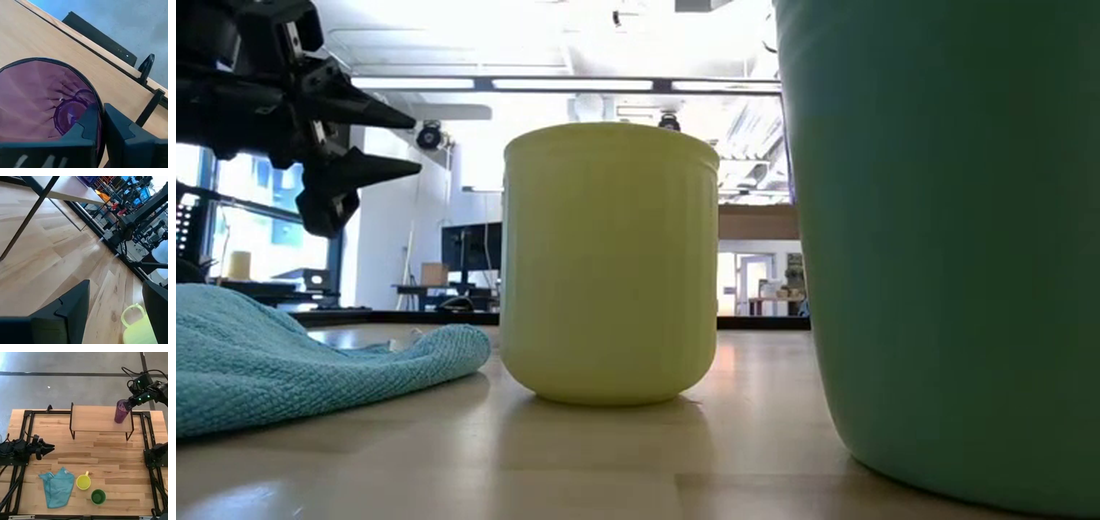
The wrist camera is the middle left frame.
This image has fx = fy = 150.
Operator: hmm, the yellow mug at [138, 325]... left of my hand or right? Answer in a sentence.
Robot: In the photo, the yellow mug at [138, 325] is found to the right of the gripper.
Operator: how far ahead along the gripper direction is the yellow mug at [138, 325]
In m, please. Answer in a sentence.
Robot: The approach-axis offset between the TCP and the yellow mug at [138, 325] is 0.164 m.
